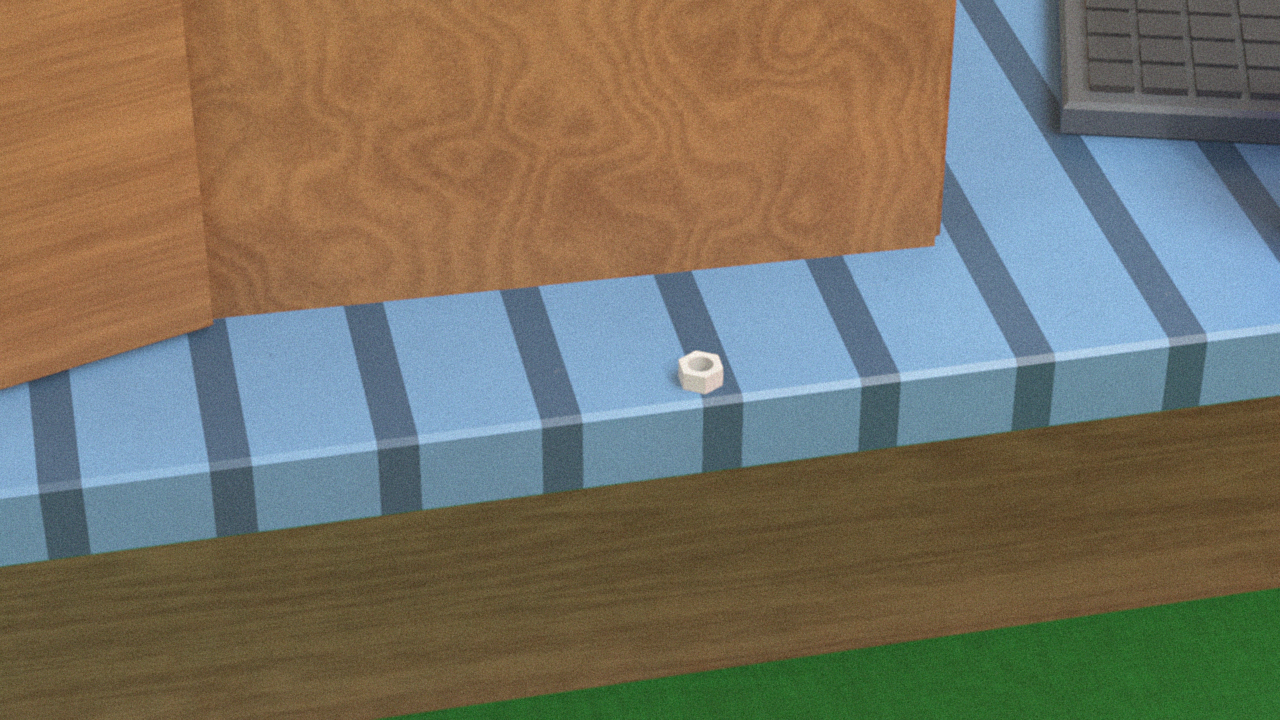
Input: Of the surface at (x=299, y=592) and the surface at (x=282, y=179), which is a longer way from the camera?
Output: surface at (x=299, y=592)
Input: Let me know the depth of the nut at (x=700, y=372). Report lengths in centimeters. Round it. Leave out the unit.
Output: 96
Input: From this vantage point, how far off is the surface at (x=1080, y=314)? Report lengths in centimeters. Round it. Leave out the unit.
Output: 100
